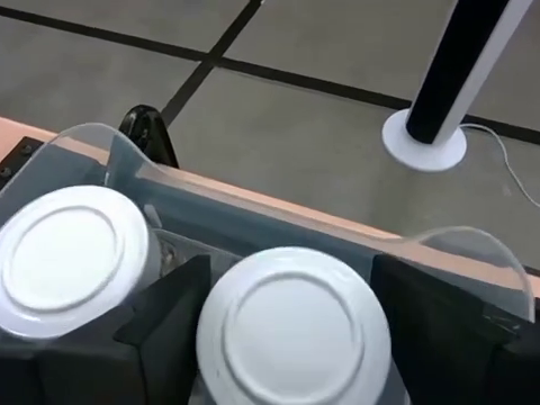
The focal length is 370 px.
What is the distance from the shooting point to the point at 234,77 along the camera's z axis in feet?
5.205

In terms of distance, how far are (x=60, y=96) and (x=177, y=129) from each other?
0.593 m

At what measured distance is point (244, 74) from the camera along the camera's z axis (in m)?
1.594

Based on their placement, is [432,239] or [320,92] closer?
[432,239]

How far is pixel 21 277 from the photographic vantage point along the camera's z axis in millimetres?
90

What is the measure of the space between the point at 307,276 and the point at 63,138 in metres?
0.131

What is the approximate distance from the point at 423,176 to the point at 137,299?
133.0 centimetres

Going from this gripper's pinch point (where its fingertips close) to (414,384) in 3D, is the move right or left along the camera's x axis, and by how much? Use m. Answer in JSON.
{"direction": "right", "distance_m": 0.026}

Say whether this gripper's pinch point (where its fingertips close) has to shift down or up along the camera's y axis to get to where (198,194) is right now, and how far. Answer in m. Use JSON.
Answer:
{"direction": "up", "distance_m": 0.025}

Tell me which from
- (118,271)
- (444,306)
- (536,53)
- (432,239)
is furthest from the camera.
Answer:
(536,53)

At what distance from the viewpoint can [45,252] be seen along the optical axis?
94 millimetres

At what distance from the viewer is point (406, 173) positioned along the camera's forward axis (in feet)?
4.210

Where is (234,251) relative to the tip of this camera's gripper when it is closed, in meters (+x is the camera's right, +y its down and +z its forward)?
(-0.027, 0.008, 0.099)

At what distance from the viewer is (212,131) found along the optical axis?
1415mm

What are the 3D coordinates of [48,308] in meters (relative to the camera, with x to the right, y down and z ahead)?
(-0.054, 0.026, 0.086)

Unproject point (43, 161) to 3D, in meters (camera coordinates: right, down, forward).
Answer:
(-0.100, -0.018, 0.157)

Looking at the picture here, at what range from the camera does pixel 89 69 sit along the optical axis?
1.651 meters

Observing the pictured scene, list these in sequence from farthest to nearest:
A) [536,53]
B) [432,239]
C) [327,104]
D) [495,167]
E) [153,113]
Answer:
[536,53] > [327,104] > [495,167] > [153,113] > [432,239]

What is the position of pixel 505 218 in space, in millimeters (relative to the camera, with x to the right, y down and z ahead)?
(753, 52, 1179)

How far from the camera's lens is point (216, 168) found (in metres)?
1.311

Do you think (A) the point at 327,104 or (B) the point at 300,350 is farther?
(A) the point at 327,104

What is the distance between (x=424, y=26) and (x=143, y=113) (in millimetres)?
1903

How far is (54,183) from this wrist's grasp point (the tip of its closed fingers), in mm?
127

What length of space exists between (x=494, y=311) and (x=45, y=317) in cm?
9.9

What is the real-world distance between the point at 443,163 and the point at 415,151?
4.02 inches

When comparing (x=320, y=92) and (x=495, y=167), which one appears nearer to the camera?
(x=495, y=167)

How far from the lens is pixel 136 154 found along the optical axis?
0.569 feet
